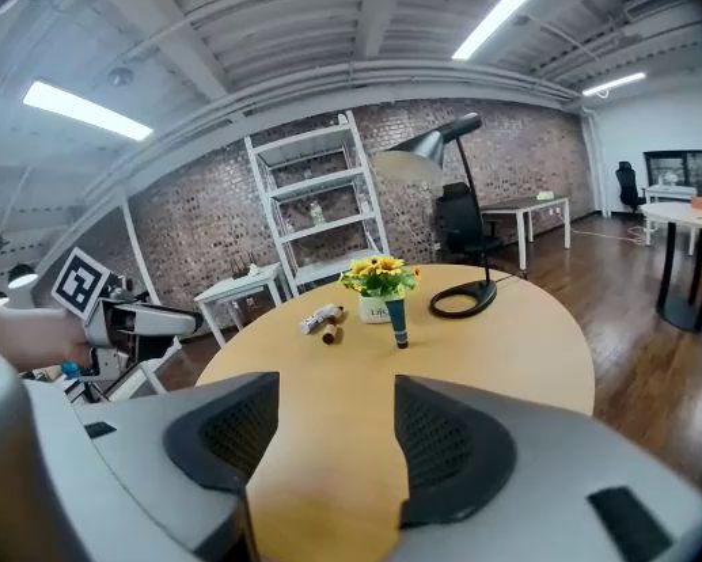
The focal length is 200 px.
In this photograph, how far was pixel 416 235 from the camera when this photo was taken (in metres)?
2.598

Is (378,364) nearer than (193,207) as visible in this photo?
Yes

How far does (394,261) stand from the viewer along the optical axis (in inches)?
21.14

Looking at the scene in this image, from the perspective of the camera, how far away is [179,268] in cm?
232.2

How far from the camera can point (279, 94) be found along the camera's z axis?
1.647 meters

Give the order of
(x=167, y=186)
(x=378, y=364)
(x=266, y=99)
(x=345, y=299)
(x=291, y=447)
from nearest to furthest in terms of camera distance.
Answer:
(x=291, y=447) → (x=378, y=364) → (x=345, y=299) → (x=266, y=99) → (x=167, y=186)

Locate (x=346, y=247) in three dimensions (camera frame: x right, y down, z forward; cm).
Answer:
(-5.0, -41.7, 253.2)

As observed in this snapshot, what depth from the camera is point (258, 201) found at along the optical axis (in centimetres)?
226.3

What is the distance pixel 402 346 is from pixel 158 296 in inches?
140.95

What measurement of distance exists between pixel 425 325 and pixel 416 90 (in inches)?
124.55

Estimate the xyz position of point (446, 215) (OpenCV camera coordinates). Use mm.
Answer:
(1110, -756, 2206)

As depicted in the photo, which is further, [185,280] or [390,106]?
[185,280]

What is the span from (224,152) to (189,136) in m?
0.568

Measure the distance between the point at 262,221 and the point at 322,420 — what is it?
2.473 m

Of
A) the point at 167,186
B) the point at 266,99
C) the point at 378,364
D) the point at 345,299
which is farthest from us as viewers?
the point at 167,186

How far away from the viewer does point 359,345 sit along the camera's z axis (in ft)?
1.604

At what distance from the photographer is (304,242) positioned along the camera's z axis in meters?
2.453

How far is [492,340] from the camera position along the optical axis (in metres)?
0.367

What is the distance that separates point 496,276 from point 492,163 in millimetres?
2992

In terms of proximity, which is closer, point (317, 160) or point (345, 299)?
point (345, 299)

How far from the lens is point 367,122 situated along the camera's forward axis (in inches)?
85.25

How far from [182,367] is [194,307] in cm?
87.4

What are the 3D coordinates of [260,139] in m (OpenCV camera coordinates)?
(-1.100, -1.738, 2.049)
